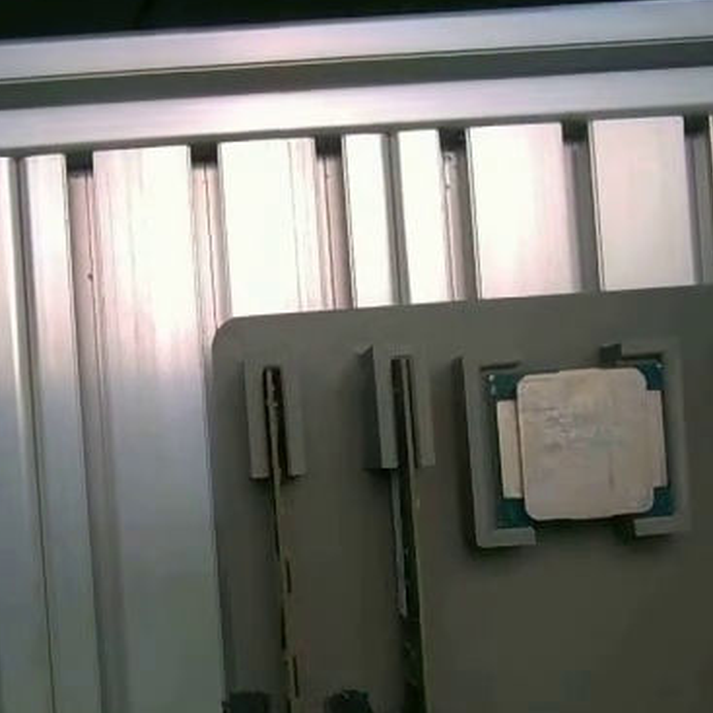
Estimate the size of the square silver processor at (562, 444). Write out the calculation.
Physical size ≈ 4.8 cm
Edge pixels: (500, 449), (663, 438)
Size in pixels = √((663 − 500)² + (449 − 438)²) = 163 px
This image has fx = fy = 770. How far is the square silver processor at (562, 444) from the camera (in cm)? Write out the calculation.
Depth = focal length × physical size / size in pixels = 770 × 4.8 / 163 = 22.7 cm
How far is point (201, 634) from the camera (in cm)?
24.0
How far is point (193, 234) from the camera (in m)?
0.24
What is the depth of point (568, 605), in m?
0.23
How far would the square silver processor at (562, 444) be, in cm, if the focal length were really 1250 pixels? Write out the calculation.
Depth = focal length × physical size / size in pixels = 1250 × 4.8 / 163 = 36.8 cm
